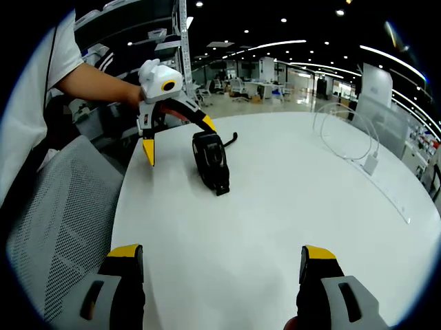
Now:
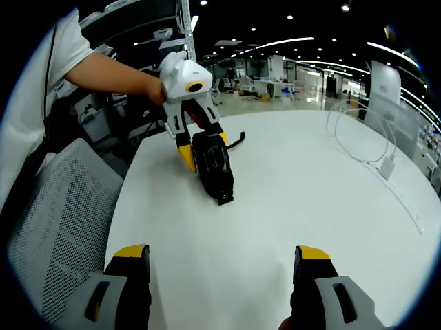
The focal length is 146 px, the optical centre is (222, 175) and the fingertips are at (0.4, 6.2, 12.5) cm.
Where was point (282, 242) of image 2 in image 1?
[277, 239]
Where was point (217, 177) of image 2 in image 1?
[215, 171]
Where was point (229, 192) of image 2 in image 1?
[226, 183]
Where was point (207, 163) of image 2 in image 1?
[207, 158]
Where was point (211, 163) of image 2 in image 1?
[210, 158]
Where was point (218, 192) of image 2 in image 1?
[216, 184]
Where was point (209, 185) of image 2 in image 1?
[208, 178]
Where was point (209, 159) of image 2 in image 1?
[209, 155]
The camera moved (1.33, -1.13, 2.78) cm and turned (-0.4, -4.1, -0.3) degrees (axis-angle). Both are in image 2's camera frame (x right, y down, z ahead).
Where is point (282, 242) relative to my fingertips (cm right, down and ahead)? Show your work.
Same point in image 1: (277, 239)
Lens distortion: too large to triangulate
Estimated depth ≈ 15.2 cm
Right of the camera ≈ 7.3 cm
Down from the camera ≈ 8.1 cm
Offset = (right, down, depth) − fingertips = (7.3, 8.1, 15.2) − (0.4, 6.2, 12.5) = (6.9, 1.9, 2.7) cm
Would the fingertips close on that exact spot? no
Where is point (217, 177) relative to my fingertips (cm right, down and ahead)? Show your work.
Same point in image 1: (215, 171)
Lens distortion: small
Without the rotation = (215, 171) rotated by (0.4, 4.1, 0.3) degrees = (225, 170)
Parallax in x = 225 − 217 = 8 px, too small to triangulate
Estimated depth ≈ 20.4 cm
Right of the camera = (x − centre x) × depth / focal length = (217 − 222) × 20.4 / 146 = -0.7 cm
Down from the camera = (y − centre y) × depth / focal length = (177 − 175) × 20.4 / 146 = 0.3 cm
Offset = (right, down, depth) − fingertips = (-0.7, 0.3, 20.4) − (0.4, 6.2, 12.5) = (-1.1, -5.9, 7.9) cm
Would the fingertips close on that exact spot? no
